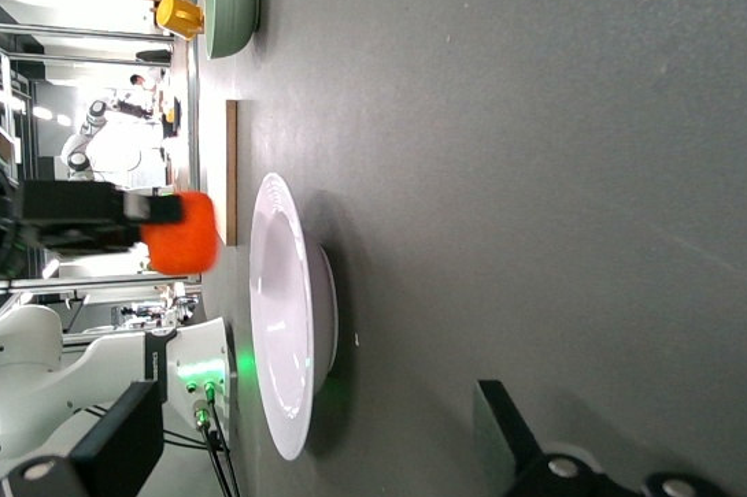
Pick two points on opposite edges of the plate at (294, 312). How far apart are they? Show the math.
Real size ~ 17.9 cm
Edge pixels: (288, 188), (300, 452)
Size in pixels = sqrt((300 - 288)**2 + (452 - 188)**2) = 264 px
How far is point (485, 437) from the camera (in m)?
0.135
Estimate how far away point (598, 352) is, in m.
0.156
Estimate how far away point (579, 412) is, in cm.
16.4
